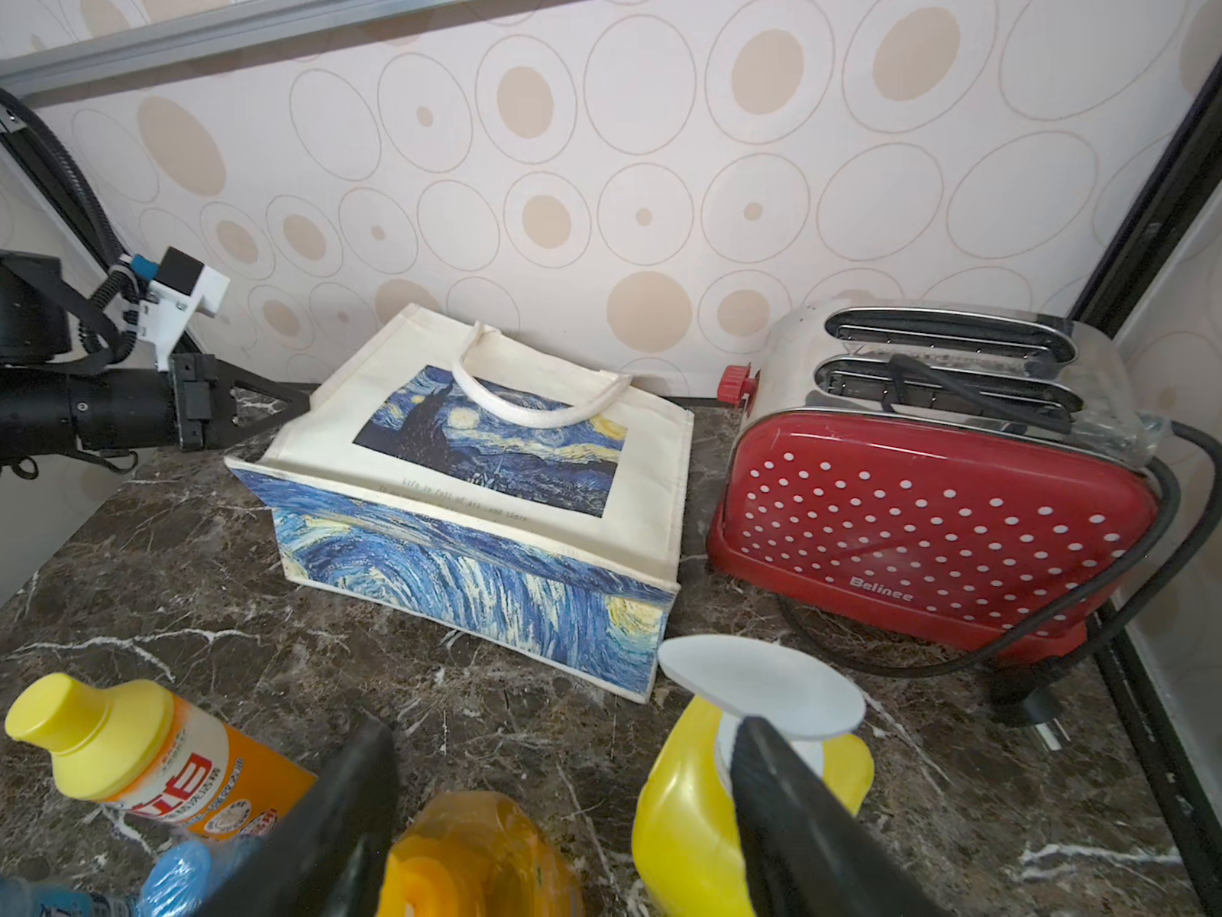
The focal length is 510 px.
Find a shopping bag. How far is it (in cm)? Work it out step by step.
Location: (492, 476)
Opposite edges: (295, 420), (678, 553)
Span in the image = sqrt((678 - 295)^2 + (553 - 420)^2) = 405 px
Actual span: about 35.3 cm
Depth = focal length * actual span / span in the image = 510 * 35.3 / 405 = 44.5 cm
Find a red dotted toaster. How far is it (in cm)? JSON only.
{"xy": [929, 516], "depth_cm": 33.9}
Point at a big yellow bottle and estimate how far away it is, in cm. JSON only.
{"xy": [689, 809], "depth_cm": 19.5}
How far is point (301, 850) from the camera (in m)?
0.064
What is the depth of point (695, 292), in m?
0.601
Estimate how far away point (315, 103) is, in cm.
55.2
